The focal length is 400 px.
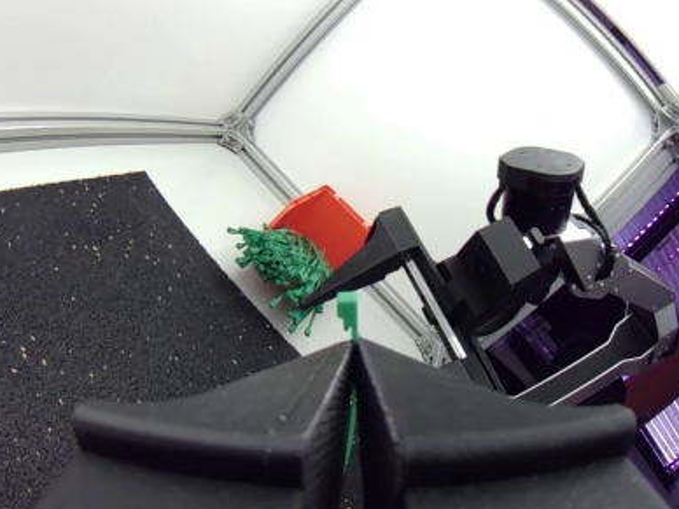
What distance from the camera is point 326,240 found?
2.552 feet

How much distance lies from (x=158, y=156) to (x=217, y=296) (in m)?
0.314

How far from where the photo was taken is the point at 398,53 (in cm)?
76.4

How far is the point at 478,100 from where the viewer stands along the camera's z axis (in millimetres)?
742

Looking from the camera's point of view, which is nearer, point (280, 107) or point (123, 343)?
point (123, 343)

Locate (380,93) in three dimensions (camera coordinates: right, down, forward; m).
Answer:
(0.087, -0.344, 0.798)

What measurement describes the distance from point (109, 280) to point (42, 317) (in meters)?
0.101

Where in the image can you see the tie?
[347,319]

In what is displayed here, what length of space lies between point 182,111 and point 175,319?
1.584 ft

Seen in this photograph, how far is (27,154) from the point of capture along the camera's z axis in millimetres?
398

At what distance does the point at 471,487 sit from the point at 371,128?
2.760ft

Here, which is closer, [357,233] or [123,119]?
[123,119]

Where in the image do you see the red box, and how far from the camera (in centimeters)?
[336, 223], 76.6 centimeters

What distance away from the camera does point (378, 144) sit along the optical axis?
0.827 metres

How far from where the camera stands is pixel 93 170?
48.7cm

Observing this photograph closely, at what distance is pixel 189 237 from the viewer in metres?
0.544

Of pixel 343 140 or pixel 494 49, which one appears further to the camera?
pixel 343 140

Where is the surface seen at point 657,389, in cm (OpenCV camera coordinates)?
(183.9, 80.8, 166.9)

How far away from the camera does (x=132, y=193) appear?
0.506 metres
